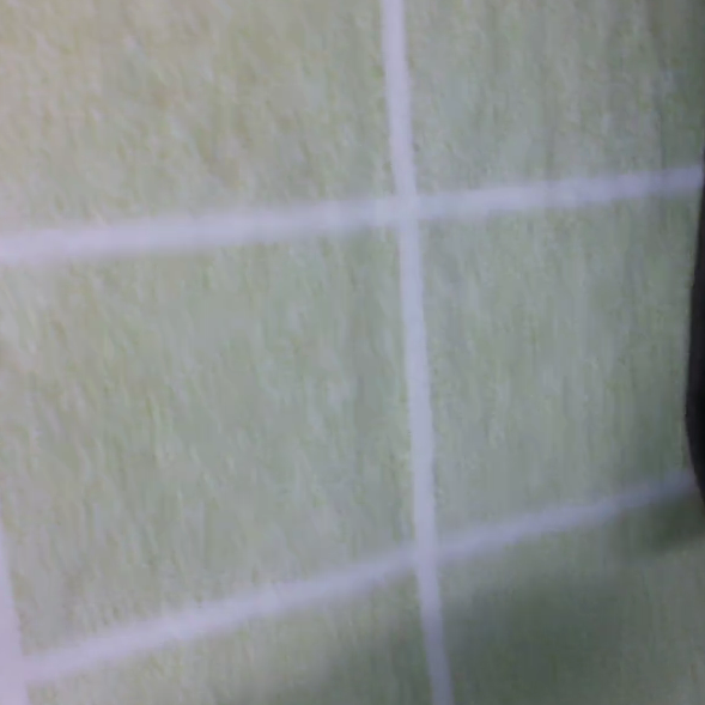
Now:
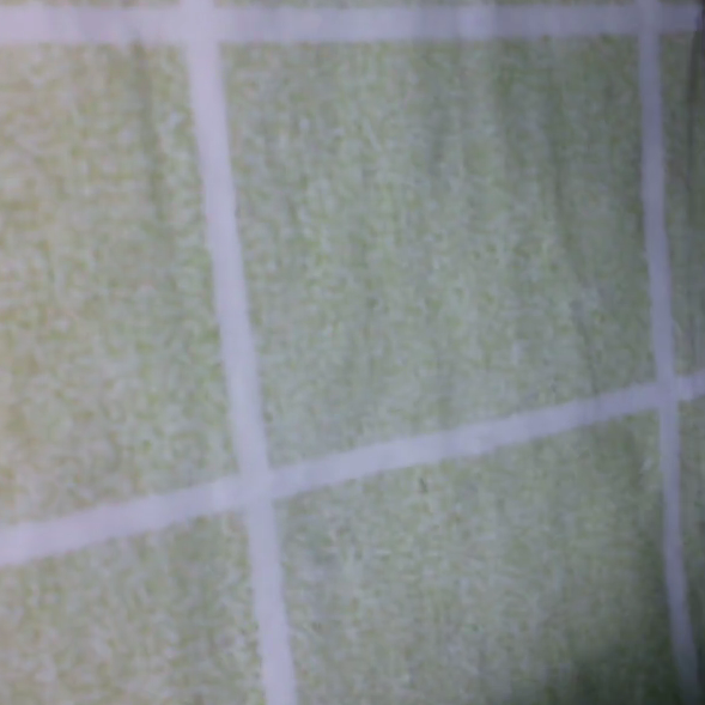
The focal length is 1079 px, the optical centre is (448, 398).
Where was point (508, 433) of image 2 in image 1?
[604, 190]
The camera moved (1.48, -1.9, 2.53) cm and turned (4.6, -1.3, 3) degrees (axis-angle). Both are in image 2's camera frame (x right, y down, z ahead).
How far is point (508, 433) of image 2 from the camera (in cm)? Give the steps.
Match in image 1: (604, 190)
Lens distortion: small
With the camera's turn undone = (604, 190) rotated by (-4.6, 1.3, -3) degrees = (618, 270)
Shift in y = 270 - 433 = -163 px
Pixels from centre = 270 - 398 = -128 px
Depth = (focal length · move down - pixels from centre · move ahead) / shift = (1079 · (-1.9) - (-128) · 2.53) / (-163) = (-2050.1 - (-323.84)) / (-163) = -1726.26 / (-163) = 10.6 cm
